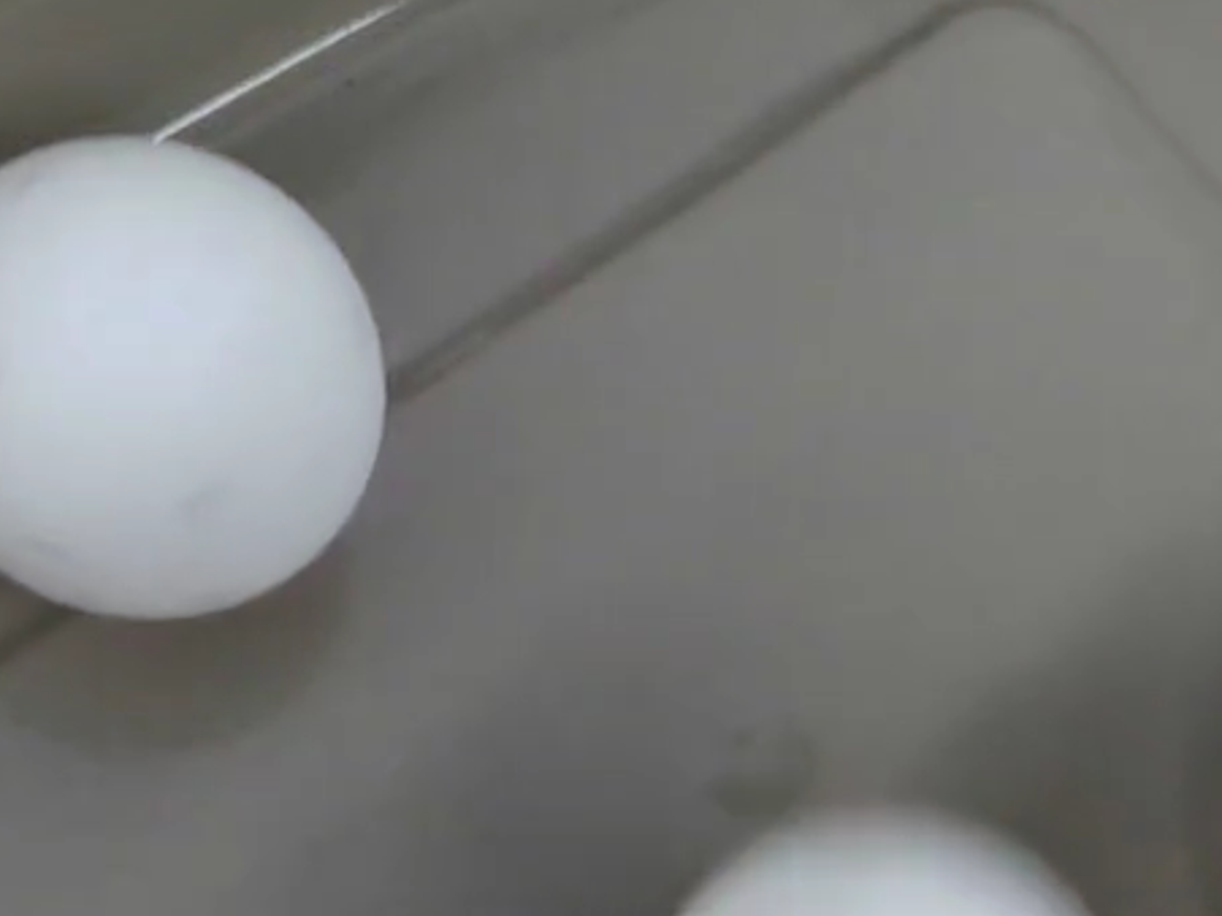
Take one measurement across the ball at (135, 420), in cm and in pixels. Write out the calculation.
Physical span: about 3.8 cm
Opposite edges: (135, 139), (135, 616)
Apparent span = 616 - 139 = 477 px
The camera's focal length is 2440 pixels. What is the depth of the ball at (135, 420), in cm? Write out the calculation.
Distance from the camera = focal length * physical span / apparent span = 2440 * 3.8 / 477 = 19.4 cm
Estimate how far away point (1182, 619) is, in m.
0.25
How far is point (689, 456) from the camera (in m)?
0.24
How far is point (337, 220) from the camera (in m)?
0.24
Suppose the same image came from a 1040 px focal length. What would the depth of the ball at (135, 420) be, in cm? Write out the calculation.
Distance from the camera = focal length * physical span / apparent span = 1040 * 3.8 / 477 = 8.3 cm
